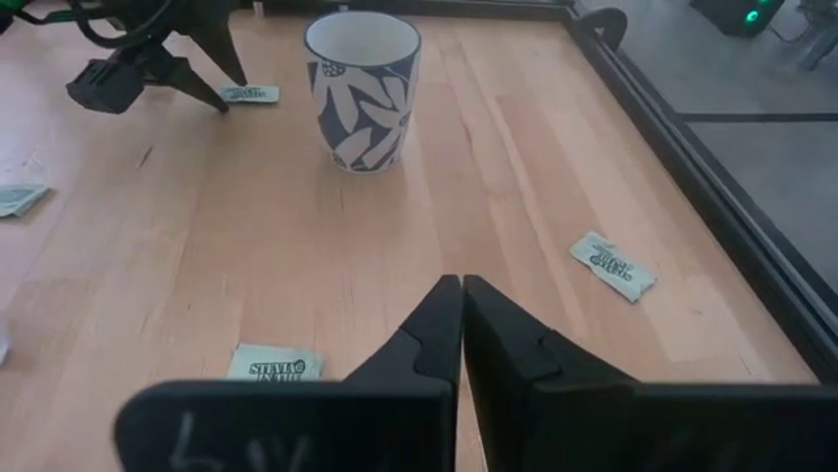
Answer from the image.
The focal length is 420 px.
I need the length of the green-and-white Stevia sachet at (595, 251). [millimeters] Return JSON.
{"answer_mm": 61}

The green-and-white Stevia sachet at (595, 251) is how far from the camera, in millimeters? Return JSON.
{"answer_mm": 341}

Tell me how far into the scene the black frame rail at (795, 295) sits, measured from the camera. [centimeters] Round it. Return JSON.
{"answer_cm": 31}

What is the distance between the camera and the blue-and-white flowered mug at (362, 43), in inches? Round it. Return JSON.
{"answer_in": 13}

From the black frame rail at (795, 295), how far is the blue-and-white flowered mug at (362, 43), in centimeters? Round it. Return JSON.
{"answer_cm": 38}

